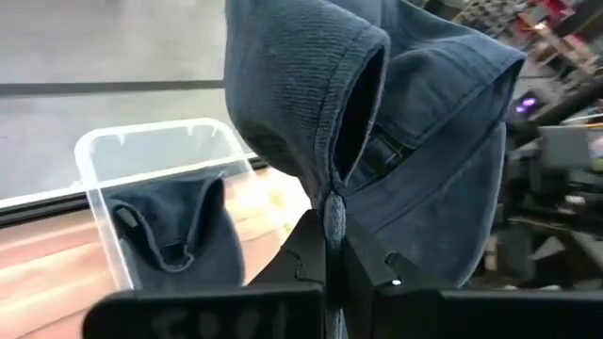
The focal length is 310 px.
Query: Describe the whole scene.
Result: A black gripper holds a dark blue fabric item that looks like a denim cap. To the left, a clear plastic bin with a similar dark blue item inside sits on a light wood-toned surface. The background on the right is blurry and cluttered with dark equipment.
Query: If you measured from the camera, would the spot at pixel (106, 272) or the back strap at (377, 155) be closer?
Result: back strap at (377, 155)
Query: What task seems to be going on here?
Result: The gripper seems to be moving dark blue caps into or out of a bin.
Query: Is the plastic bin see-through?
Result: Yes, it is clear.
